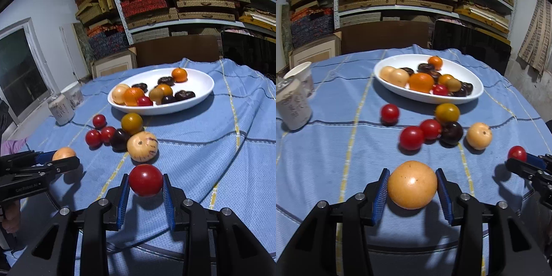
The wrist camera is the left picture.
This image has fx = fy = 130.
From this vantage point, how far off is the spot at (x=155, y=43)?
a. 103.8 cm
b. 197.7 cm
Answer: a
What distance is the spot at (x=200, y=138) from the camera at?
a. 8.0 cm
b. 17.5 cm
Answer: b
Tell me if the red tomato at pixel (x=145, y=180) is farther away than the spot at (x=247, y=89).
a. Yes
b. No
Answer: b
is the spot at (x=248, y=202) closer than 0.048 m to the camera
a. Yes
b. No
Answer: b
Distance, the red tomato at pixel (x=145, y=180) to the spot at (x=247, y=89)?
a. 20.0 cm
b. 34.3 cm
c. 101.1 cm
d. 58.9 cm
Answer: b
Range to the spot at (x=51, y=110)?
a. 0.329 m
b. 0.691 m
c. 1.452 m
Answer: a
